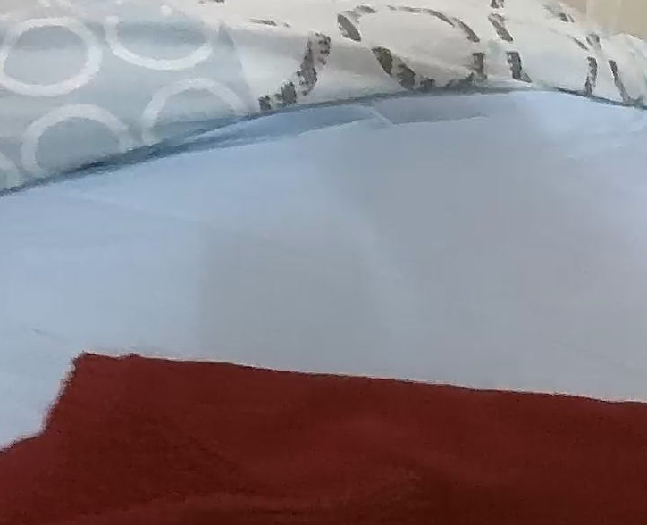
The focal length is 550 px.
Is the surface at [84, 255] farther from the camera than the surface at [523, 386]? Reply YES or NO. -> YES.
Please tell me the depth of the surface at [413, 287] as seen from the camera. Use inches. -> It's about 13.0 in away.
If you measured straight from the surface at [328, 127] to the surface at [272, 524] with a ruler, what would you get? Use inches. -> The distance is about 15.9 in.
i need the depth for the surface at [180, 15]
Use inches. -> It's 18.0 in away.
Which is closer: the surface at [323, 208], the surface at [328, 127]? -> the surface at [323, 208]
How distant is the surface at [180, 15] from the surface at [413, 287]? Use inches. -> About 12.8 in.
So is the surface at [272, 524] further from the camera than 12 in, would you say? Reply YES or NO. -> NO.
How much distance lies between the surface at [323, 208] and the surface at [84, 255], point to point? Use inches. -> That's roughly 6.7 in.
